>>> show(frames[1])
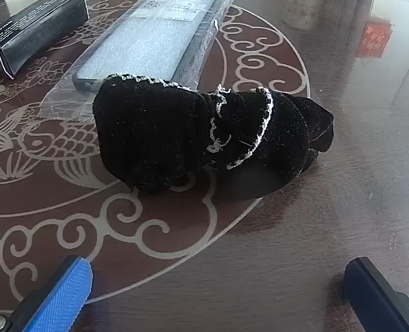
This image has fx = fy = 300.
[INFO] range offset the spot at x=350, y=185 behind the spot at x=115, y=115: 2.8 cm.
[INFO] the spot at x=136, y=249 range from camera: 12.1 cm.
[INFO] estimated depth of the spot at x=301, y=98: 12.2 cm.
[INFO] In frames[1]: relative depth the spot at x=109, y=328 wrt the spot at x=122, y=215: -3.1 cm.
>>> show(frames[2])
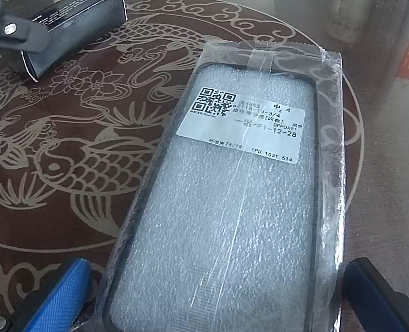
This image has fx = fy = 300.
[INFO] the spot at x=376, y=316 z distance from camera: 7.5 cm.
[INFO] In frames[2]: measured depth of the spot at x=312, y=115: 14.6 cm.
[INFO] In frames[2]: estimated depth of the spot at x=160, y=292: 9.7 cm.
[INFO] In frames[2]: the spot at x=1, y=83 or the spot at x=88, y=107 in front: The spot at x=88, y=107.
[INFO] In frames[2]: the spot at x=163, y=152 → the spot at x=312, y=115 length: 7.7 cm.
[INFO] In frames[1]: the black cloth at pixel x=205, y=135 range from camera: 11.0 cm.
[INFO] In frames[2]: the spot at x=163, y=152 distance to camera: 13.6 cm.
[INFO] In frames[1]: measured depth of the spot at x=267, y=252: 11.9 cm.
